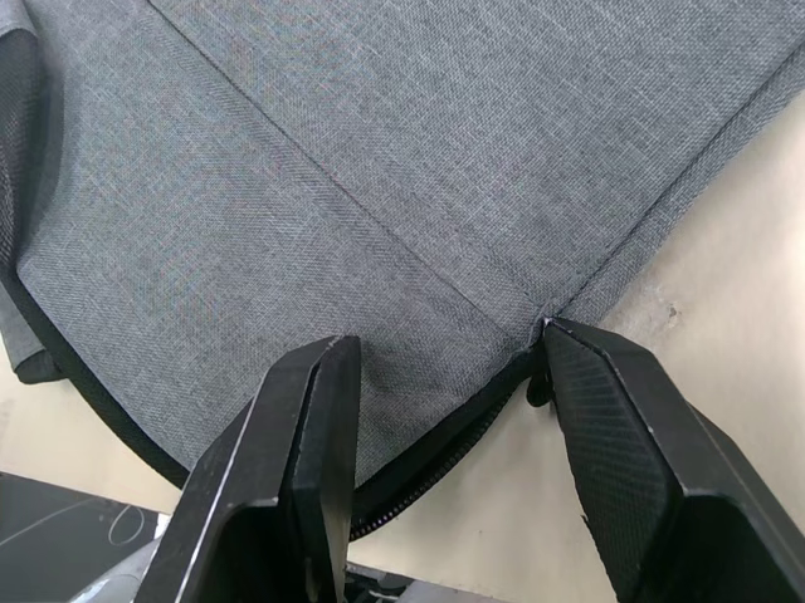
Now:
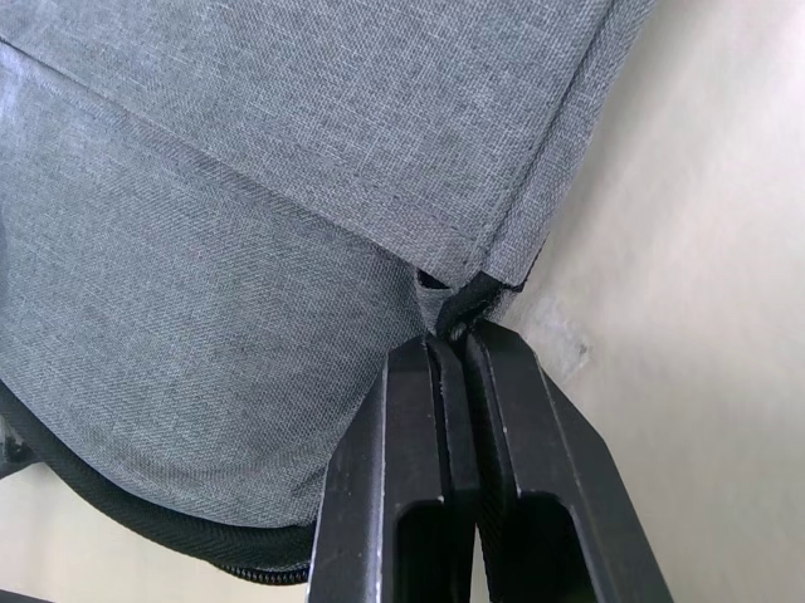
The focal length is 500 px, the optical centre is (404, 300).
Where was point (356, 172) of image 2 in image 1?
[457, 228]
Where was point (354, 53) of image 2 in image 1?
[478, 126]
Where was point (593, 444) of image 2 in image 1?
on the gripper
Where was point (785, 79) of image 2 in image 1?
out of view
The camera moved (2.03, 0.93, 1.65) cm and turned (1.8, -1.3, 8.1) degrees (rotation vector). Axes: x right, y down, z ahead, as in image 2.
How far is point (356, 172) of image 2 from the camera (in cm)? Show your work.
Match in image 1: (457, 228)
Lens distortion: small
Without the rotation = (457, 228) rotated by (-1.8, 1.3, -8.1) degrees = (459, 236)
Disparity in x = 459 - 356 = 103 px
Pixels from centre = 459 - 404 = 55 px
Depth = (focal length × move right - pixels from centre × move ahead) / disparity = (500 × 2.03 - 55 × 1.65) / 103 = (1015 - 90.75) / 103 = 924.25 / 103 = 9.0 cm
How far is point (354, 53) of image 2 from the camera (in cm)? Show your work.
Match in image 1: (478, 126)
Lens distortion: small
Without the rotation = (478, 126) rotated by (-1.8, 1.3, -8.1) degrees = (465, 134)
Disparity in x = 465 - 354 = 111 px
Pixels from centre = 465 - 404 = 61 px
Depth = (focal length × move right - pixels from centre × move ahead) / disparity = (500 × 2.03 - 61 × 1.65) / 111 = (1015 - 100.65) / 111 = 914.35 / 111 = 8.2 cm
